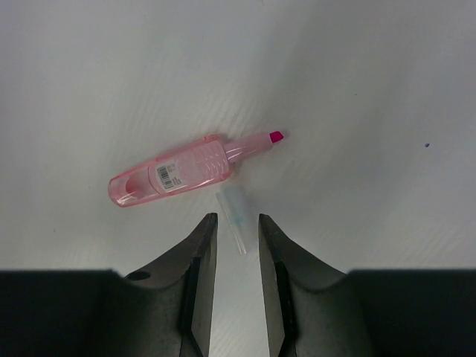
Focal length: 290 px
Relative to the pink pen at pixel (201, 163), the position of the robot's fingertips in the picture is lower.
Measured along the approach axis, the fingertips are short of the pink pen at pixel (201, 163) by 29 millimeters.
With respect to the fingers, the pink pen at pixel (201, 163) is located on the left.
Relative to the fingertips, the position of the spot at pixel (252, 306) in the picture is lower.
